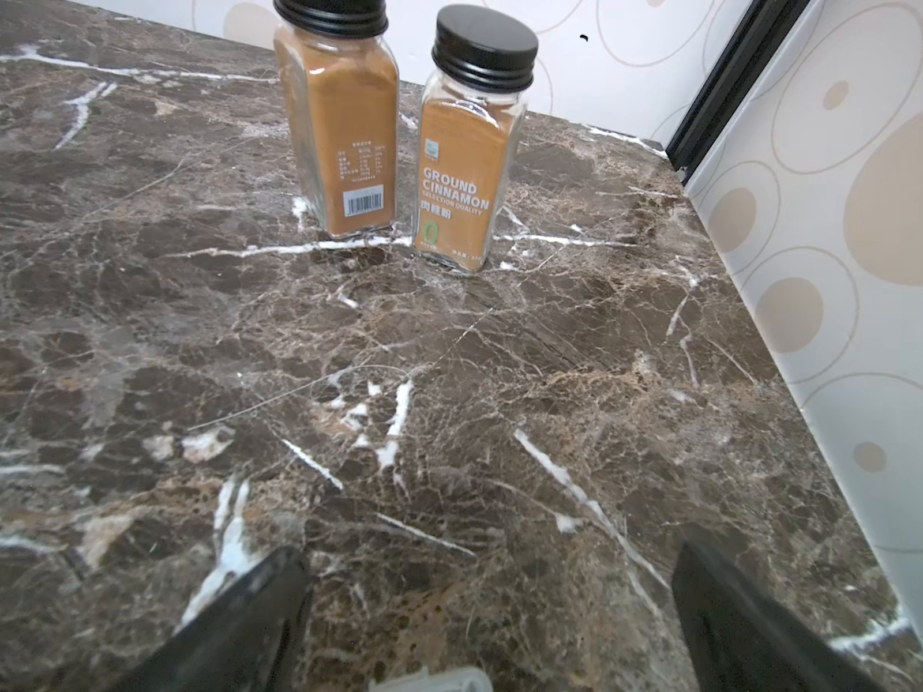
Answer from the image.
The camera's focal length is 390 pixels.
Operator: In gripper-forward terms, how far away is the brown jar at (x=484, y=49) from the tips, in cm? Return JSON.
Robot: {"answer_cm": 11.3}
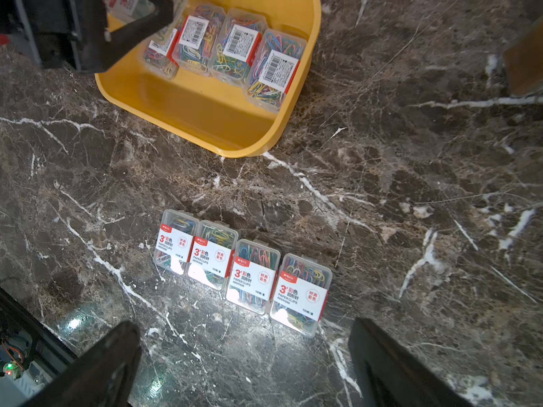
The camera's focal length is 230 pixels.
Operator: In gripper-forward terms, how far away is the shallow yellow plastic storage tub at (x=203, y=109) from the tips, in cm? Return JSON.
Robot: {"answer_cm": 25.1}
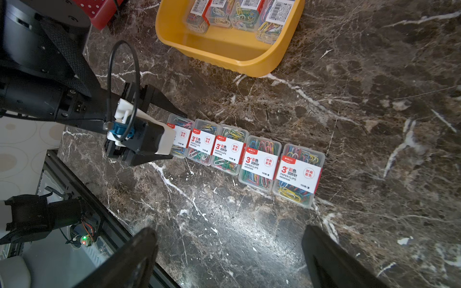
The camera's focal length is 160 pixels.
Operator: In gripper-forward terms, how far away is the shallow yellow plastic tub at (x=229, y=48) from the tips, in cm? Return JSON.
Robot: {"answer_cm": 27.7}
